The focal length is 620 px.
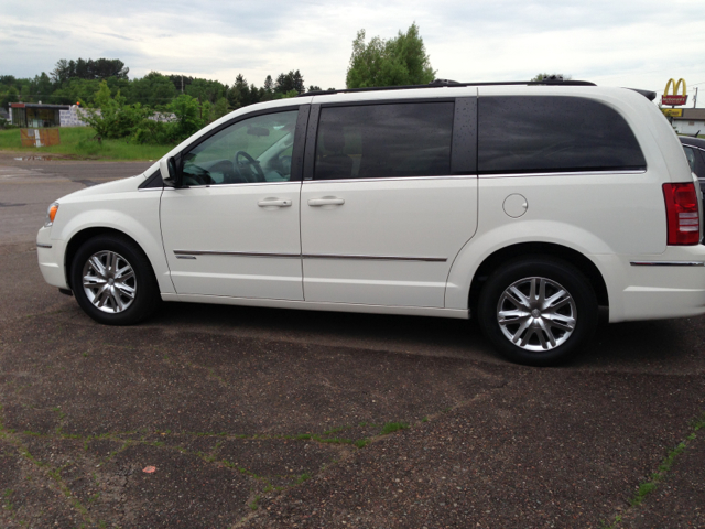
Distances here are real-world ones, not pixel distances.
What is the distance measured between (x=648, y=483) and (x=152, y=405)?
2.72 m

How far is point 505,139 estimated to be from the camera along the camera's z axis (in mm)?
4219

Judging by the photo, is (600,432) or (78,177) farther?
(78,177)

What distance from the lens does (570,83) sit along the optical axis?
4281 mm

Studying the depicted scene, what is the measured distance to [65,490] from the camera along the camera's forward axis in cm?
282

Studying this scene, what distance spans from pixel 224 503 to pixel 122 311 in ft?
9.57

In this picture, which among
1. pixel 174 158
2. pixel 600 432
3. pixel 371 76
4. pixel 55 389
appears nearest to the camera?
pixel 600 432

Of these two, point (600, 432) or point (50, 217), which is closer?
point (600, 432)

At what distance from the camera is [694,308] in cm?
401

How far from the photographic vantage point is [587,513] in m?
2.63

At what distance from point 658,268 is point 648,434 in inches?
45.9

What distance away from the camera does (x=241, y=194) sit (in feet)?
15.4

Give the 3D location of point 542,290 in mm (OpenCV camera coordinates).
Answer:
(1291, 176, 4203)

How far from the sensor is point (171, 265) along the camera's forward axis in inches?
197

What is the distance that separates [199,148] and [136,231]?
33.8 inches

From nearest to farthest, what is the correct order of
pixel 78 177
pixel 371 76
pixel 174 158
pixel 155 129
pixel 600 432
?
pixel 600 432, pixel 174 158, pixel 78 177, pixel 155 129, pixel 371 76

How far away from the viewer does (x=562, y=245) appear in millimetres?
4090

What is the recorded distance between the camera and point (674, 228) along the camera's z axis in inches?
153

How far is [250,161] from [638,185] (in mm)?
2755

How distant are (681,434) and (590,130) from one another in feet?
6.41

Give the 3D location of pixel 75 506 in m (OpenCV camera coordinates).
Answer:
(-1.21, 1.06, 2.71)

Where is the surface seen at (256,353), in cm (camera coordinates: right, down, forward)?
(-72, 66, 462)

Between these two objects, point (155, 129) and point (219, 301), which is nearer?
point (219, 301)
